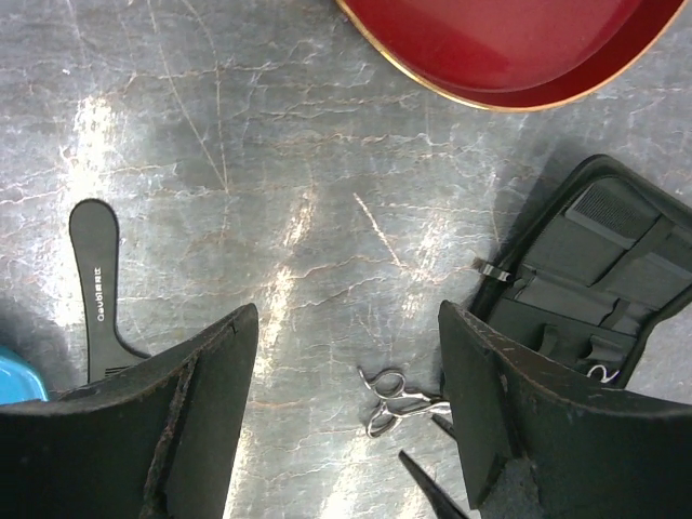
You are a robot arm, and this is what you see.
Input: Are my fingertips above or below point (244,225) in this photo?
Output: In the photo, the fingertips are below point (244,225).
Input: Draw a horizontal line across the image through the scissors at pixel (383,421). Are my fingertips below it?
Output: No.
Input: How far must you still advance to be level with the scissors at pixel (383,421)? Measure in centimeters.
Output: Close to 3.4 centimeters.
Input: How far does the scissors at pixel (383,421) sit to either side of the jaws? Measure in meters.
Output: Just about 0.026 meters to the right.
